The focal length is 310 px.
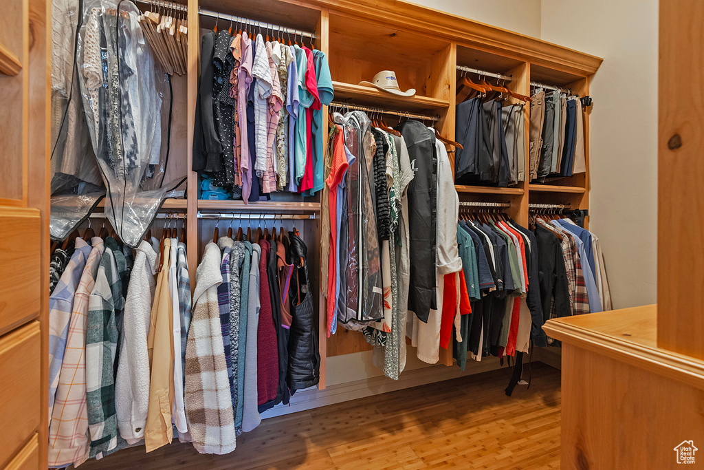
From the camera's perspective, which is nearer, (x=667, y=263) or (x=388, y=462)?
(x=667, y=263)

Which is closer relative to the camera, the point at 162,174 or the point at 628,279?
the point at 162,174

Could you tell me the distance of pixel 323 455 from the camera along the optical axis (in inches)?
61.9

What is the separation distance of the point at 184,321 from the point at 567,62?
2.86 metres

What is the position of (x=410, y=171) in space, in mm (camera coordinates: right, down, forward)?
(301, -328, 1626)

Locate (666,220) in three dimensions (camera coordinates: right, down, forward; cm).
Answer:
(50, -2, 50)

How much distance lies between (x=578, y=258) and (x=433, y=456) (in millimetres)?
1513

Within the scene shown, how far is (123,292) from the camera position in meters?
1.28

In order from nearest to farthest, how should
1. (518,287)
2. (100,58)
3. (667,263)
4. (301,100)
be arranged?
(667,263) → (100,58) → (301,100) → (518,287)

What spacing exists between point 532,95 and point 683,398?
91.2 inches

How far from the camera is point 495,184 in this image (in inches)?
80.8

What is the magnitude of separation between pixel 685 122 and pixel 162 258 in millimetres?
1592

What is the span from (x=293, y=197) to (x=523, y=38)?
1.77 m

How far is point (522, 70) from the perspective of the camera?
211cm

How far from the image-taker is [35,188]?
67 cm

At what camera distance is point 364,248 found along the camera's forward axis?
1.50m

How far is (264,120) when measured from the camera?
1411mm

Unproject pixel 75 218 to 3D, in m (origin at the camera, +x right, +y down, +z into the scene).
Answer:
(-1.04, -0.06, 1.18)

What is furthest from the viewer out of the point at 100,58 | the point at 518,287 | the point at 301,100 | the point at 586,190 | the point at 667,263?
the point at 586,190

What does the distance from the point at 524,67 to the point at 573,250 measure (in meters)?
1.25

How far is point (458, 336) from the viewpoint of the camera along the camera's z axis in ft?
5.76

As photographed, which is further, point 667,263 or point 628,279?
point 628,279

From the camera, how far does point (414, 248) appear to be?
1.65m
